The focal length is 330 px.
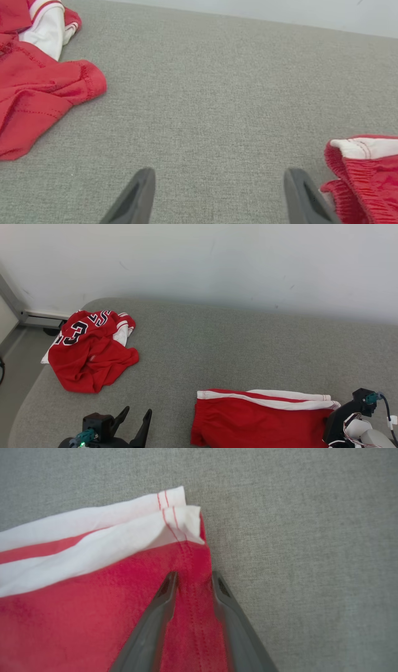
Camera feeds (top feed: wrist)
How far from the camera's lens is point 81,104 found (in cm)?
27.7

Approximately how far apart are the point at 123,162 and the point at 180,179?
0.043 meters

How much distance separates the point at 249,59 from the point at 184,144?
0.146 metres

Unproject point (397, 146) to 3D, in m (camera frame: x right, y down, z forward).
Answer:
(0.133, 0.023, 0.212)

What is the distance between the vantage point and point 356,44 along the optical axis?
43.9cm

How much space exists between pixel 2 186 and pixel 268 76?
0.246 metres

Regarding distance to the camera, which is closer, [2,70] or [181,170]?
[181,170]

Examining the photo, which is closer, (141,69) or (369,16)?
(141,69)

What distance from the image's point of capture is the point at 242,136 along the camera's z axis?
268 millimetres

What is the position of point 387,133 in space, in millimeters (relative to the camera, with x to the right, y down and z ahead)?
(173, 19, 292)

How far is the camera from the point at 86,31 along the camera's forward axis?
1.211ft

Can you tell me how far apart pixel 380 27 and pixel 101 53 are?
57.0 centimetres

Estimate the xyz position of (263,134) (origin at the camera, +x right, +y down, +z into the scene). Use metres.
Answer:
(0.054, 0.018, 0.271)

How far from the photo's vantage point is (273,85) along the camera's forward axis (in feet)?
1.060

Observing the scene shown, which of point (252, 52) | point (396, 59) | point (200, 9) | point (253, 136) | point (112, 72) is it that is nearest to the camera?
point (253, 136)

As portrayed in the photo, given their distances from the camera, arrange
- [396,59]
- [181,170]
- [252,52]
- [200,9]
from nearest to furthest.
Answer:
[181,170] → [252,52] → [396,59] → [200,9]

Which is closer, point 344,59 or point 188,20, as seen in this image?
point 344,59

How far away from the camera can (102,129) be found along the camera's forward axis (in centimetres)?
25.9

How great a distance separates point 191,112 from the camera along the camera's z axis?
0.282 m

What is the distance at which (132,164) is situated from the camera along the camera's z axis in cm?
23.8

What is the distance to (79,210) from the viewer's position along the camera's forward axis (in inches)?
8.29

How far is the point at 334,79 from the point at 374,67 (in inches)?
2.97

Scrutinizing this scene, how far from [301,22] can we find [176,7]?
241 millimetres
